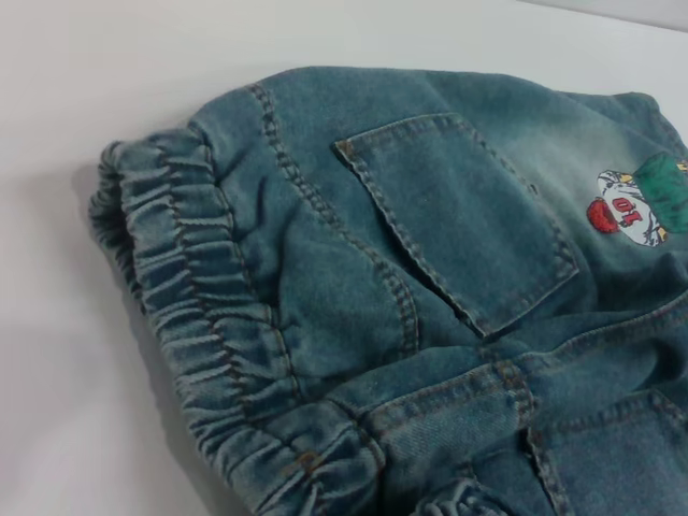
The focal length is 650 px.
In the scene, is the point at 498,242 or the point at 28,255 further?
the point at 498,242

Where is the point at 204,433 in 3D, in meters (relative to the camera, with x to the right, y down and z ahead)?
(-0.042, 0.055, 0.208)

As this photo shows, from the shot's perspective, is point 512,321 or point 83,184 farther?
point 512,321

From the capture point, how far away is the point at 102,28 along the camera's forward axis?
297 millimetres

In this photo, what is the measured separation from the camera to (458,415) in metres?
0.238

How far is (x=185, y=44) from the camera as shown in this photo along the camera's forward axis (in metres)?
0.318

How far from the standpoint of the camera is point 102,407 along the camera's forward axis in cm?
21.5

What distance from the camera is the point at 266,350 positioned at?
22.8cm

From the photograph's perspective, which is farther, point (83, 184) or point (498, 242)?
point (498, 242)

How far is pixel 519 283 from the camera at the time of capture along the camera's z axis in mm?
339

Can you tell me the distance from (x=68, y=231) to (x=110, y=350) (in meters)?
0.048

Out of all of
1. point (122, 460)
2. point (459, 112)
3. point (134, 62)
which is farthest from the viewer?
point (459, 112)

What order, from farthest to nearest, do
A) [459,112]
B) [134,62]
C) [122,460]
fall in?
1. [459,112]
2. [134,62]
3. [122,460]

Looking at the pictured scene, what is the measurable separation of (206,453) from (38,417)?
53 mm

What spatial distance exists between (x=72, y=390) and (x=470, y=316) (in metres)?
0.171

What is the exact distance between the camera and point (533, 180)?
401mm

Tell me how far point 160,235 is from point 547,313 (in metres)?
0.204

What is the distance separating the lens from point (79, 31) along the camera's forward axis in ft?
0.948

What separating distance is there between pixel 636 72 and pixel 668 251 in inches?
8.45

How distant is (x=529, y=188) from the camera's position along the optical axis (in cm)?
39.0

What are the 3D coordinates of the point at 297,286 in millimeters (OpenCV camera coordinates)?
(-15, 10, 248)

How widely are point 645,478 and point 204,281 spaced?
0.703ft

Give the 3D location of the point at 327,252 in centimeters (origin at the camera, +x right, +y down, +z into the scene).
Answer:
(-0.4, -0.4, 26.5)
